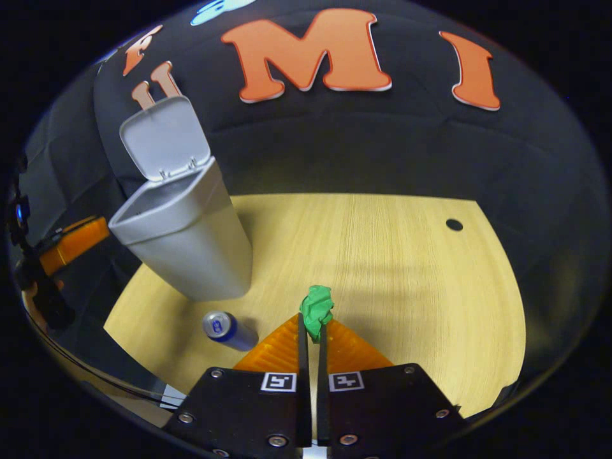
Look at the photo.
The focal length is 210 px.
| range the point at (385,326) to the point at (302,234) (cm) | 32 |
| which nearer the point at (419,237) vs the point at (461,272) | point at (461,272) |
| depth at the point at (447,337) (cm) | 24 |
| nearest pick (the point at (335,119), the point at (302,234)) | point at (335,119) |
